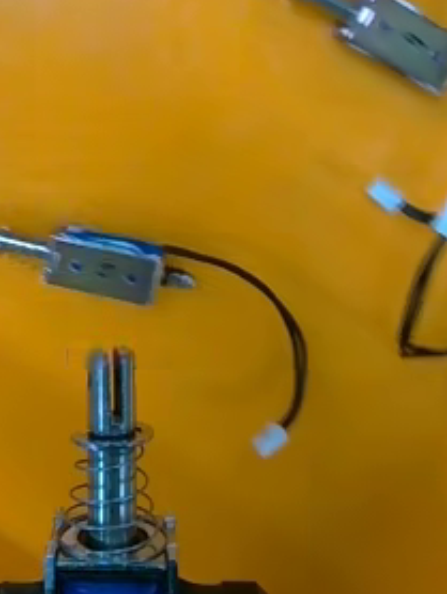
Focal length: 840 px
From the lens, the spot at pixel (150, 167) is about 22.4 cm away.
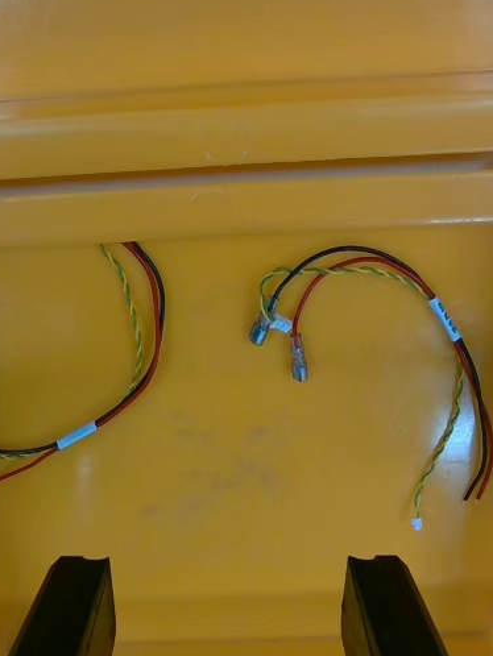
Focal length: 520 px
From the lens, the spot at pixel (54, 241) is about 14.5 cm away.
